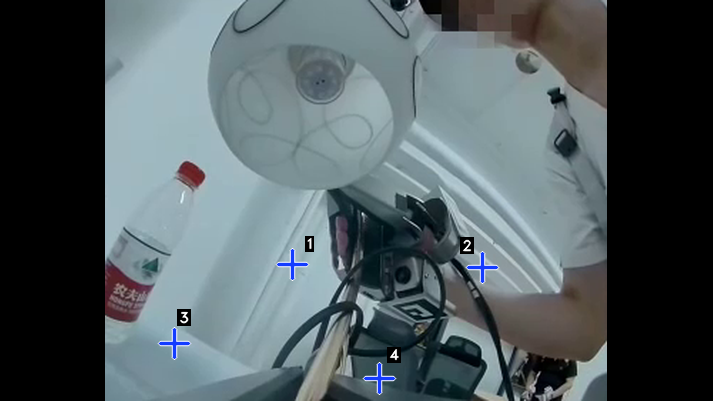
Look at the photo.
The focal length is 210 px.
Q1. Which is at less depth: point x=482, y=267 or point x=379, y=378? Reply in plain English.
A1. That would be point x=379, y=378.

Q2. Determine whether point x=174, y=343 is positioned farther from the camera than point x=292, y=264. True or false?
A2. false

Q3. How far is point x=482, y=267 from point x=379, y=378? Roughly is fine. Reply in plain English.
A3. Estimated: 169 centimetres.

